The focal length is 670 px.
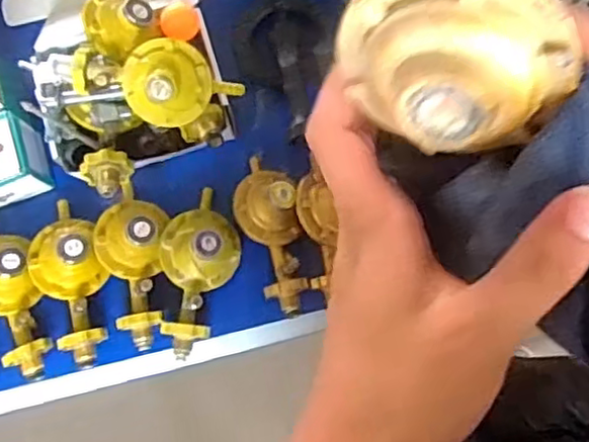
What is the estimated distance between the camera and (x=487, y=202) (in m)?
0.239

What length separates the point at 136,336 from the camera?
0.705m

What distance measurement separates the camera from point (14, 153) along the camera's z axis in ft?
2.324

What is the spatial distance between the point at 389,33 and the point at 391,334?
0.103m

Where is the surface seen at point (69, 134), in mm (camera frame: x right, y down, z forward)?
(-226, -90, 684)

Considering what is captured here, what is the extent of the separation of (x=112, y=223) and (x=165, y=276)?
0.257ft

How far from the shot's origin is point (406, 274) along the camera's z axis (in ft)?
0.797

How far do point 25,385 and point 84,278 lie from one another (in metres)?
0.120

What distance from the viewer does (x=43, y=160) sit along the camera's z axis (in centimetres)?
75.0

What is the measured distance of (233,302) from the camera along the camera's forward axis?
29.11 inches

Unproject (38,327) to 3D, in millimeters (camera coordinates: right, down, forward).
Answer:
(-266, 108, 733)

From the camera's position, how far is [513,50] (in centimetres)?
20.5

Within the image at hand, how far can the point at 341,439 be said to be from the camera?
0.242 meters

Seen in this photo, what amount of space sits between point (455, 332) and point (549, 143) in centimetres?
7.0

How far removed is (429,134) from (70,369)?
23.40 inches

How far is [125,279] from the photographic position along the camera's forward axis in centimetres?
71.7

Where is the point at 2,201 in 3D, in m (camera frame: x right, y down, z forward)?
(-0.316, -0.024, 0.749)
